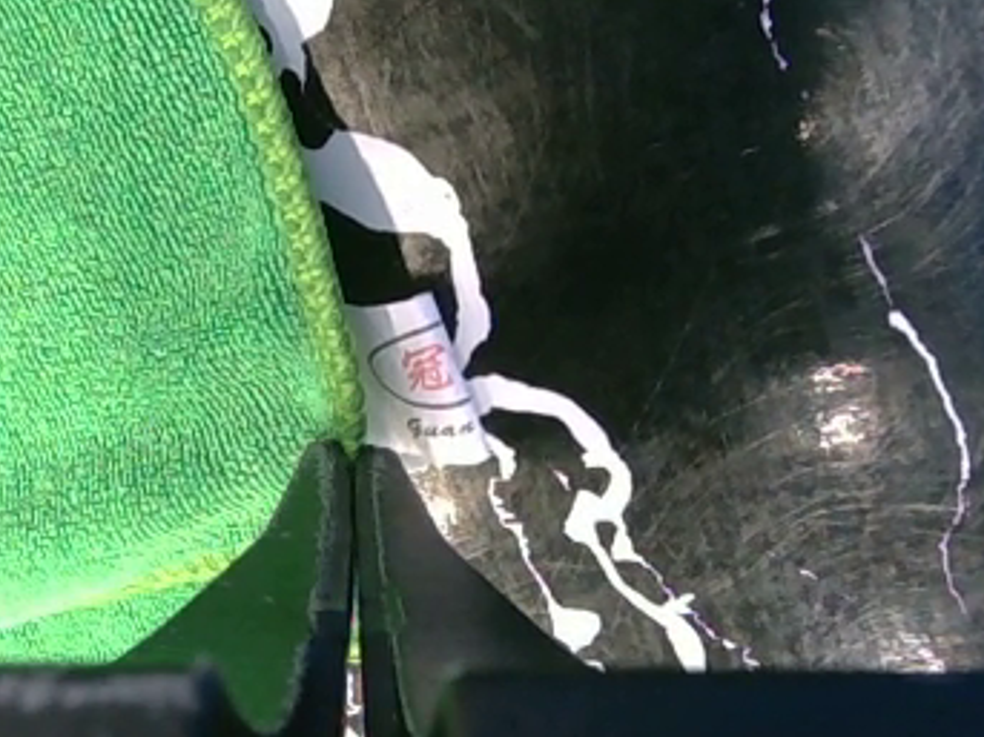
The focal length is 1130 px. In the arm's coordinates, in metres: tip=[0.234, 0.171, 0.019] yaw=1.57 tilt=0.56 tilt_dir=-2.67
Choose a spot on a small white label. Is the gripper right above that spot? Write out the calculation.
Small white label: at (423, 411)
Going straight down, the gripper lands at: (374, 442)
Offset right in the picture ≈ 0.007 m
Offset up in the picture ≈ 0.005 m
Picture right, in the arm's axes = (cos(yaw), sin(yaw)) = (cos(1.57), sin(1.57)) = (0.001, 1.000)
Picture up, in the arm's axes = (-sin(yaw), cos(yaw)) = (-1.000, 0.001)
Move = offset right × picture right + offset up × picture up = 0.007 × (0.001, 1.000) + 0.005 × (-1.000, 0.001) = (-0.005, 0.007) m
New position = tip + move = (0.234, 0.171) + (-0.005, 0.007) = (0.229, 0.178) m
Length of the move = √((-0.005)² + 0.007²) = 0.009 m
Lined up (within 0.02 m)? 0.009 < 0.02, so yes
